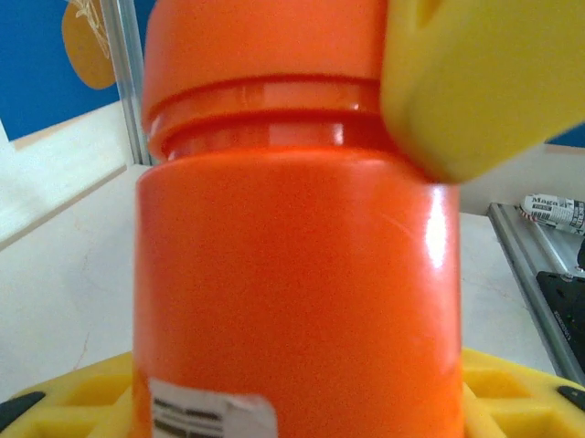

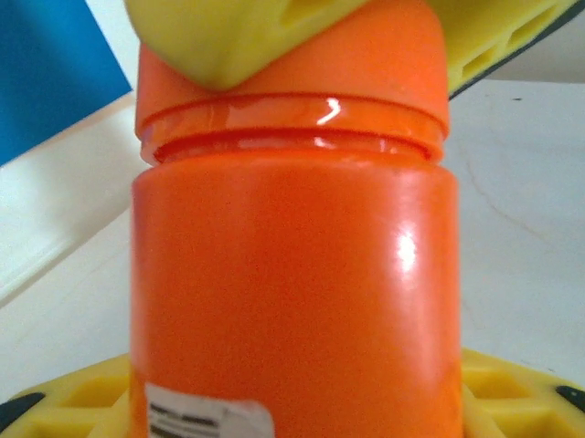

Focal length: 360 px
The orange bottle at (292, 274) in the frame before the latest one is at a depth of 4.9 centimetres.
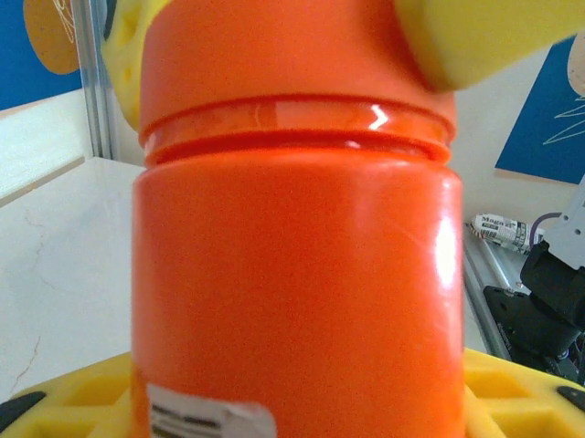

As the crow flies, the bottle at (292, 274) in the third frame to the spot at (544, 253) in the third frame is 44.2 centimetres.
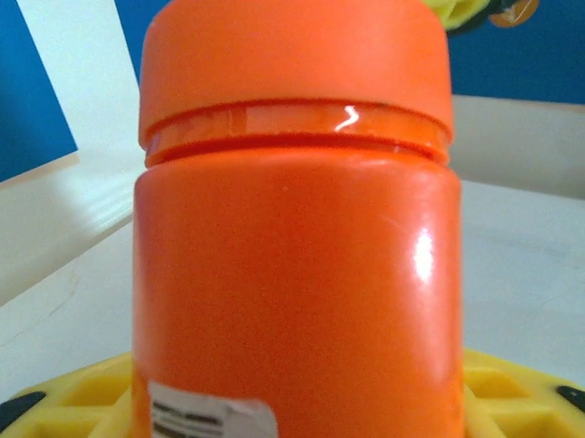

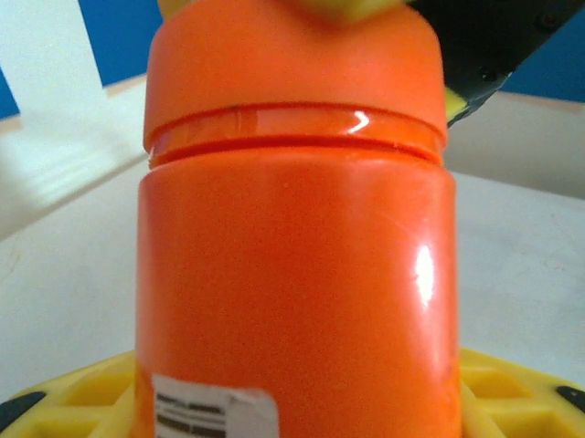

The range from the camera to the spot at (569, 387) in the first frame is 6.3 centimetres.
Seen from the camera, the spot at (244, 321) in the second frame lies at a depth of 4.9 centimetres.
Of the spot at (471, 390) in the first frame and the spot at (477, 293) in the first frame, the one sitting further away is the spot at (477, 293) in the first frame.
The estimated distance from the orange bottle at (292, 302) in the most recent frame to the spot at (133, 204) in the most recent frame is 51.5 centimetres.
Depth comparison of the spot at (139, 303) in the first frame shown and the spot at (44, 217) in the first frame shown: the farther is the spot at (44, 217) in the first frame shown.
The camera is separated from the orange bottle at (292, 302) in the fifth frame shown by 4.8 centimetres.
